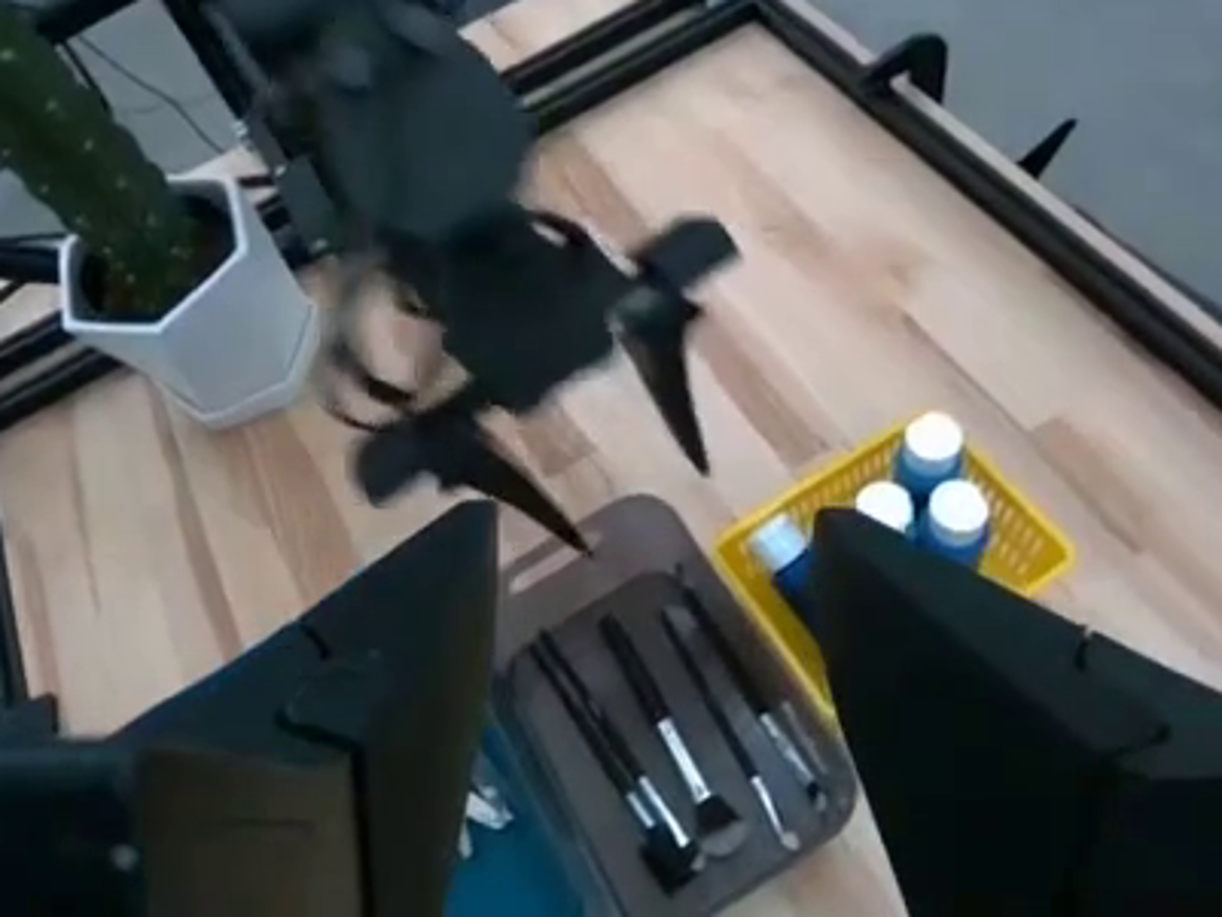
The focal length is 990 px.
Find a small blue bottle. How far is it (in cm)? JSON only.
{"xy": [924, 464], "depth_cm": 49.7}
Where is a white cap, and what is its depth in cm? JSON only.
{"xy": [961, 510], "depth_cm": 47.5}
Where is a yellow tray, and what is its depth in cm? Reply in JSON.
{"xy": [1028, 555], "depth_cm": 51.9}
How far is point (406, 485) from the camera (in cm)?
39.9
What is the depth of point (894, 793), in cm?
8.5
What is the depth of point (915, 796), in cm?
8.1
